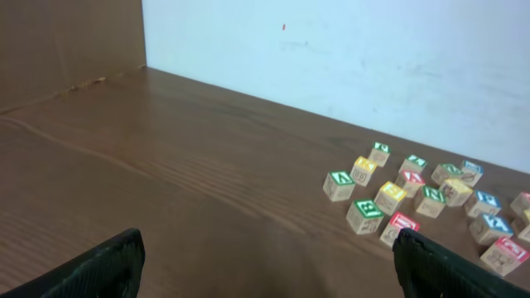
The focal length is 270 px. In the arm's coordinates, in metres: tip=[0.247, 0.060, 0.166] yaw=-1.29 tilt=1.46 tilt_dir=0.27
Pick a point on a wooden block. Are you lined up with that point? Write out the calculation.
Wooden block: at (365, 215)
Going straight down, the gripper lands: below the picture
Offset right in the picture ≈ 0.145 m
Offset up in the picture ≈ 0.170 m
Picture right, in the arm's axes = (cos(yaw), sin(yaw)) = (cos(-1.29), sin(-1.29)) = (0.277, -0.961)
Picture up, in the arm's axes = (-sin(yaw), cos(yaw)) = (0.961, 0.277)
Move = offset right × picture right + offset up × picture up = 0.145 × (0.277, -0.961) + 0.170 × (0.961, 0.277) = (0.204, -0.092) m
Target = tip + move = (0.247, 0.060) + (0.204, -0.092) = (0.451, -0.032) m
Distance to move = √(0.204² + (-0.092)²) = 0.224 m
Lined up (within 0.02 m)? 0.224 ≥ 0.02, so no
